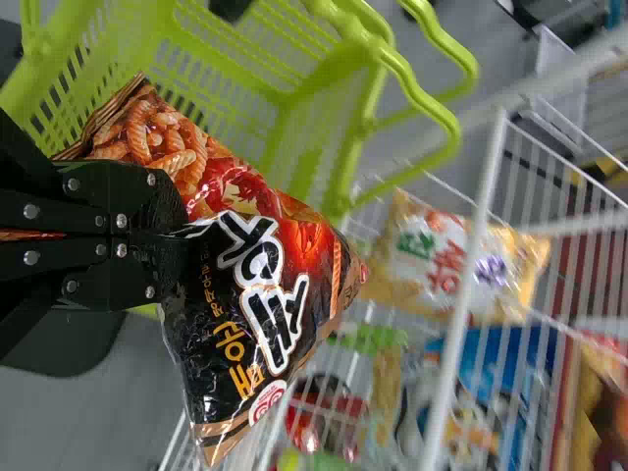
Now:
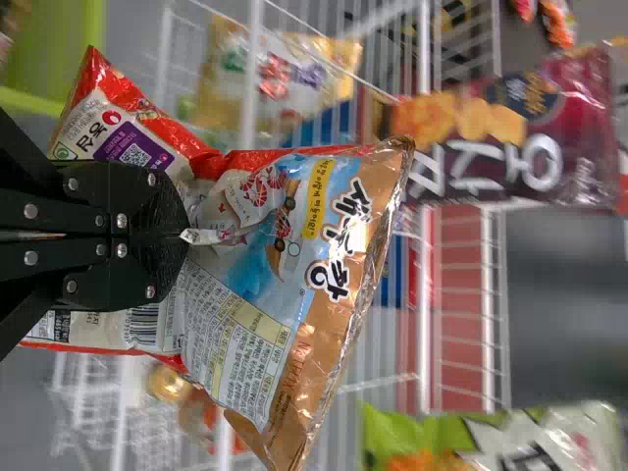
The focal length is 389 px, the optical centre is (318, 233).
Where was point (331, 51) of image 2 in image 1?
[514, 245]
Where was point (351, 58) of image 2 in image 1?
[536, 257]
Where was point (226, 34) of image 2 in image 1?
[406, 214]
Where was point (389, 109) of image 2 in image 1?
[612, 398]
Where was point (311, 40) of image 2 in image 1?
[493, 230]
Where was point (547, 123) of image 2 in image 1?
out of view
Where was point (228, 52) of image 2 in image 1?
[405, 233]
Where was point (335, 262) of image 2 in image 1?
out of view
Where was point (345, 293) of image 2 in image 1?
out of view
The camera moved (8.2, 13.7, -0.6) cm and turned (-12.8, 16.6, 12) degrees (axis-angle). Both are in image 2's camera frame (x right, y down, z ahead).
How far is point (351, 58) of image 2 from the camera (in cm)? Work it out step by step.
Match in image 1: (536, 257)
Lens distortion: small
Corrected for the turn = (536, 257) rotated by (12.8, -16.6, -12) degrees = (400, 141)
Disparity in y = 141 - 58 = 83 px
Pixels from centre = 141 - 233 = -92 px
Depth = (focal length · move down - pixels from centre · move ahead) / disparity = (389 · 13.7 - (-92) · (-0.6)) / 83 = (5329.3 - 55.2) / 83 = 5274.1 / 83 = 63.5 cm
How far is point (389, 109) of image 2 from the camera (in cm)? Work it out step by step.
Match in image 1: (612, 398)
Lens distortion: small
Corrected for the turn = (612, 398) rotated by (12.8, -16.6, -12) degrees = (468, 246)
Disparity in y = 246 - 109 = 137 px
Pixels from centre = 246 - 233 = 13 px
Depth = (focal length · move down - pixels from centre · move ahead) / disparity = (389 · 13.7 - 13 · (-0.6)) / 137 = (5329.3 - (-7.8)) / 137 = 5337.1 / 137 = 39.0 cm
